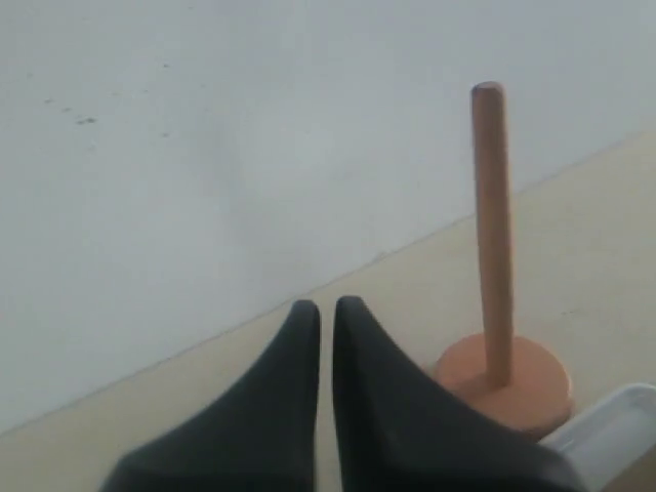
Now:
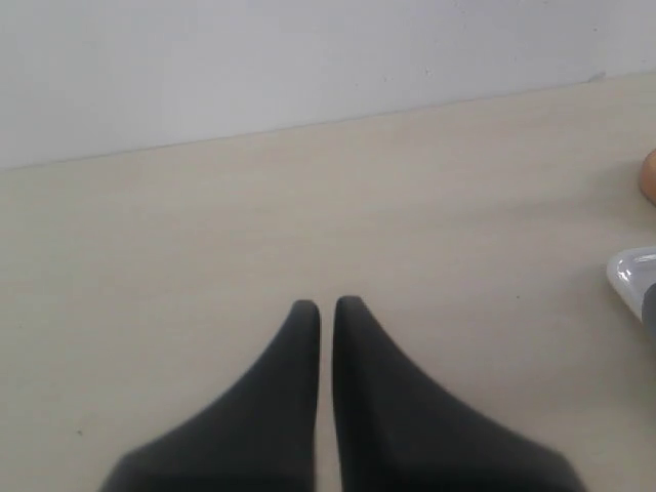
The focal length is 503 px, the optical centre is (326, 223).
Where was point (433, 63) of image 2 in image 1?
[235, 291]
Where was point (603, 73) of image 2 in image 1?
[382, 252]
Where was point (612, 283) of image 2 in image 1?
out of view
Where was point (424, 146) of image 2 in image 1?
hidden
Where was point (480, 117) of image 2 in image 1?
hidden
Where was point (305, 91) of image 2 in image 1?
[113, 356]
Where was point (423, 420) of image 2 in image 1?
on the gripper
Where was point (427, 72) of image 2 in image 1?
[233, 299]
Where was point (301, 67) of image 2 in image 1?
[102, 338]
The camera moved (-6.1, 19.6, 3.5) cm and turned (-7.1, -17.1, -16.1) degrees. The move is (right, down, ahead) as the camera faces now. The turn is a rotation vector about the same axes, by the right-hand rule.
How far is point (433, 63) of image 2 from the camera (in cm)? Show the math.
Same point in image 1: (235, 291)
Lens distortion: small
Without the rotation = (235, 291) rotated by (7.1, 17.1, 16.1) degrees = (378, 222)
Disparity in y = 222 − 63 = 159 px
Pixels from centre = 222 − 223 = -1 px
Depth = (focal length × move down − pixels from centre × move ahead) ÷ disparity = (503 × 19.6 − (-1) × 3.5) ÷ 159 = (9858.8 − (-3.5)) ÷ 159 = 9862.3 ÷ 159 = 62.0 cm
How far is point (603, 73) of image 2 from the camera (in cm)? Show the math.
Same point in image 1: (382, 252)
Lens distortion: small
Without the rotation = (382, 252) rotated by (7.1, 17.1, 16.1) degrees = (540, 228)
Disparity in y = 228 − 73 = 155 px
Pixels from centre = 228 − 223 = 5 px
Depth = (focal length × move down − pixels from centre × move ahead) ÷ disparity = (503 × 19.6 − 5 × 3.5) ÷ 155 = (9858.8 − 17.5) ÷ 155 = 9841.3 ÷ 155 = 63.5 cm
